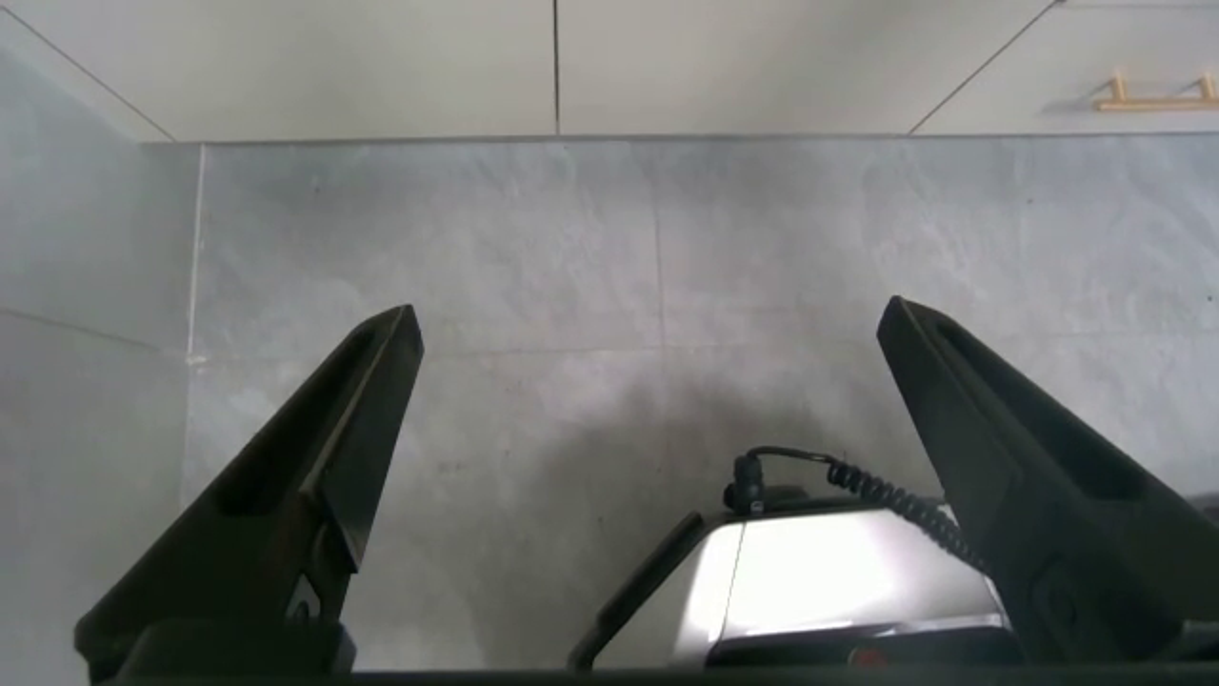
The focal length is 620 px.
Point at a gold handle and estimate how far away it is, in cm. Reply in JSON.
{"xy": [1119, 103], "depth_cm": 64.6}
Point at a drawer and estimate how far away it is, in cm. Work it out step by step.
Pixel: (682, 67)
Endpoints: (560, 67), (978, 67)
Apparent span = 978 - 560 = 418 px
True span ≈ 40.6 cm
Distance from the camera = focal length * true span / apparent span = 620 * 40.6 / 418 = 60.2 cm
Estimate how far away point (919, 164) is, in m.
0.820
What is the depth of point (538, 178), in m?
0.772
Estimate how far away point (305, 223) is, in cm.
74.1
